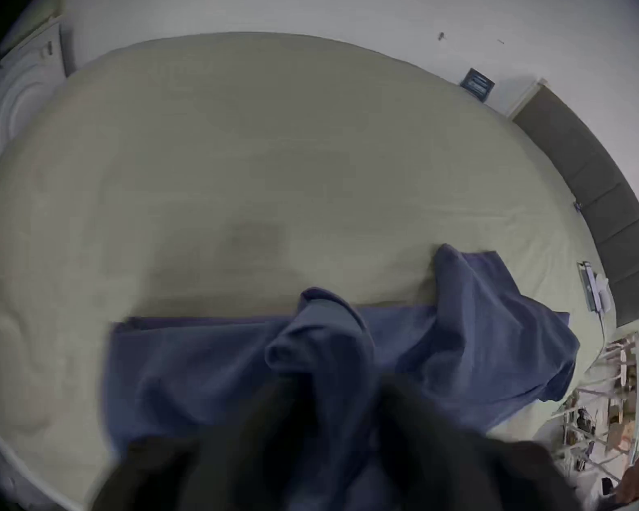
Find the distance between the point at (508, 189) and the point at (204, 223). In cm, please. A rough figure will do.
50

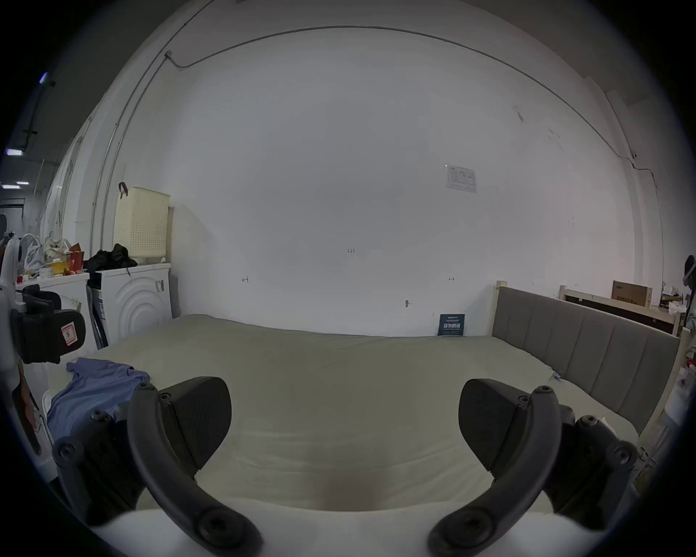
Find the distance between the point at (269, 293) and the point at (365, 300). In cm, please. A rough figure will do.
56

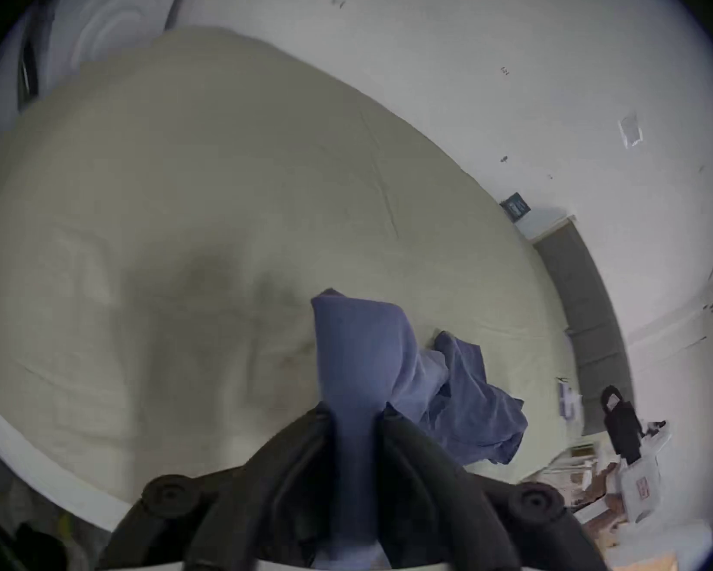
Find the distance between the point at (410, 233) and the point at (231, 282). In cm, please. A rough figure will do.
31

